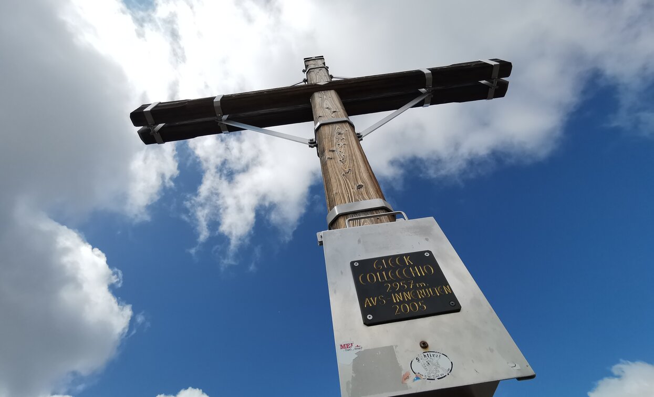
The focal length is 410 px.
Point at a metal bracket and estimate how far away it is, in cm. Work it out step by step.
Location: (396, 112)
Opposite edges: (360, 139), (430, 91)
Size in pixels = √((430 − 360)² + (139 − 91)²) = 85 px
Real size ≈ 40.7 cm
Distance = focal length × real size / size in pixels = 410 × 40.7 / 85 = 196.3 cm
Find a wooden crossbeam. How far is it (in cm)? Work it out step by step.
Location: (299, 95)
Opposite edges: (135, 124), (509, 74)
Size in pixels = √((509 − 135)² + (124 − 74)²) = 377 px
Real size ≈ 200.0 cm
Distance = focal length × real size / size in pixels = 410 × 200.0 / 377 = 217.5 cm
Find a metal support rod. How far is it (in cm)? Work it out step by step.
Location: (267, 132)
Opposite edges: (219, 122), (310, 143)
Size in pixels = √((310 − 219)² + (143 − 122)²) = 93 px
Real size ≈ 42.0 cm
Distance = focal length × real size / size in pixels = 410 × 42.0 / 93 = 185.2 cm
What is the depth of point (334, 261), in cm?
105.9
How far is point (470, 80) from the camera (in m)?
2.225
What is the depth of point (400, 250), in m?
1.096
